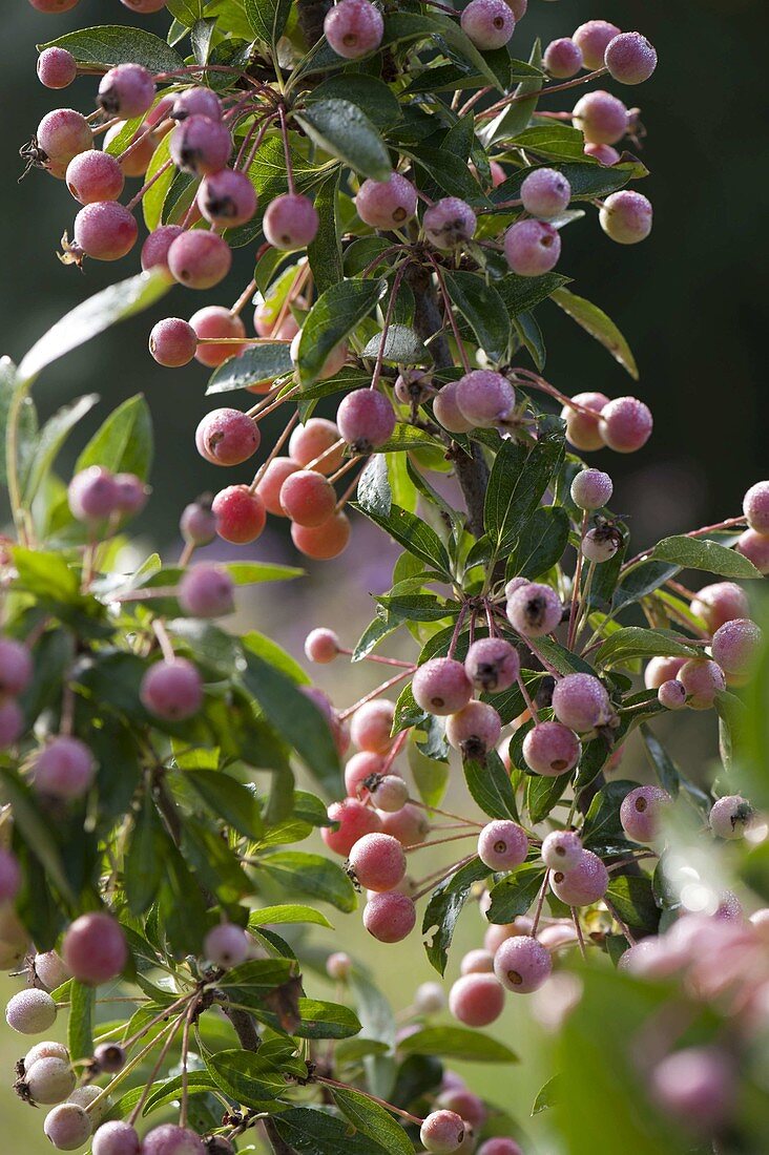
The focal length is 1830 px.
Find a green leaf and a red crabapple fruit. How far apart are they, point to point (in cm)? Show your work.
Green leaf: pixel (92, 320), depth ≈ 33.3 cm
Red crabapple fruit: pixel (95, 948), depth ≈ 32.3 cm
Offset in the image plane ≈ 11.2 cm
Depth offset = 33.3 - 32.3 = 1.0 cm
Straight-line distance = √(offset in the image plane² + depth offset²) = √(11.2² + 1.0²) = 11.2 cm
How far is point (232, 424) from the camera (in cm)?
43.4
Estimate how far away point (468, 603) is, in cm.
42.5
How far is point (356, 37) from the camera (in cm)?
38.3
